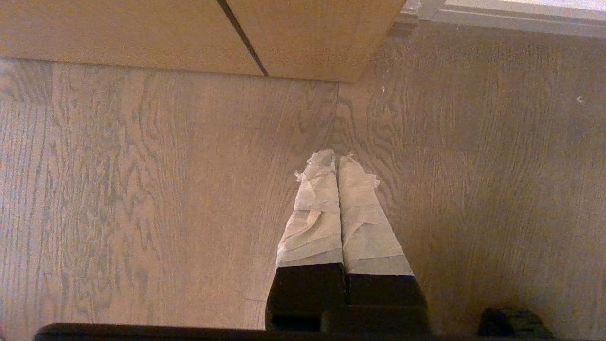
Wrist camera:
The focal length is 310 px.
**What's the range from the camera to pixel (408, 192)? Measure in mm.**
561 millimeters

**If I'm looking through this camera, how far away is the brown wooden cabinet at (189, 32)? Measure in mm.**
349 millimeters

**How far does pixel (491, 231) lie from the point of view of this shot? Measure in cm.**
56.3 centimeters

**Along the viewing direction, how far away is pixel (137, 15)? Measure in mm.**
311 millimeters

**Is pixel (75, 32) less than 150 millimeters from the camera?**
No

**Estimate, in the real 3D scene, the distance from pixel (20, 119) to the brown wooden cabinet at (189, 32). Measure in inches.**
17.9 inches

